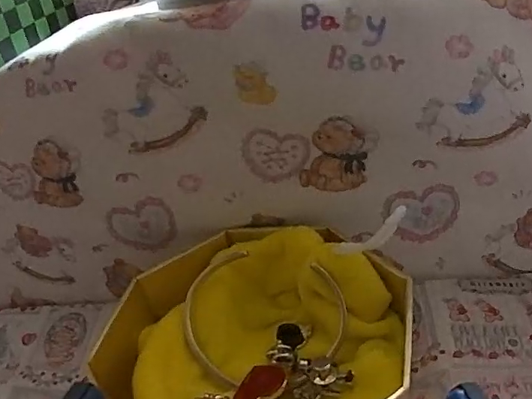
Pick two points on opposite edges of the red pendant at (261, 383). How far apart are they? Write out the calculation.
Actual span ≈ 2.3 cm
Opposite edges: (231, 397), (287, 373)
Span in pixels = sqrt((287 - 231)^2 + (397 - 373)^2) = 61 px
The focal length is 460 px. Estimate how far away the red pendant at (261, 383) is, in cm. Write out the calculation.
Depth = focal length * actual span / span in pixels = 460 * 2.3 / 61 = 17.3 cm
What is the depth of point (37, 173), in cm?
19.7
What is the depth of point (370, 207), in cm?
20.2
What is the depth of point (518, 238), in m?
0.204
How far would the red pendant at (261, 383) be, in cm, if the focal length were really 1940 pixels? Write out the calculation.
Depth = focal length * actual span / span in pixels = 1940 * 2.3 / 61 = 73.1 cm
